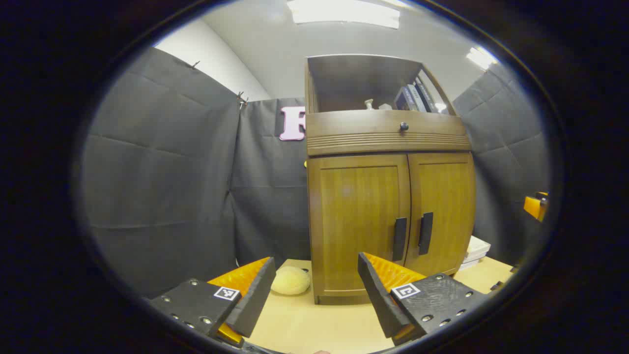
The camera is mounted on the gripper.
<question>What's the camera-distance offset of point [425, 79] beyond the brown wooden shoe cabinet located at [388, 172]?
Options: 10 in | 5 in | 21 in | 45 in</question>
<answer>5 in</answer>
<question>In this picture, how far from the camera is point [378, 275]?
Options: 4 in | 6 in | 10 in</question>
<answer>4 in</answer>
<question>Determine whether the round knob located at [404, 126] is positioned farther from the camera than point [304, 245].
Options: No | Yes</question>
<answer>No</answer>
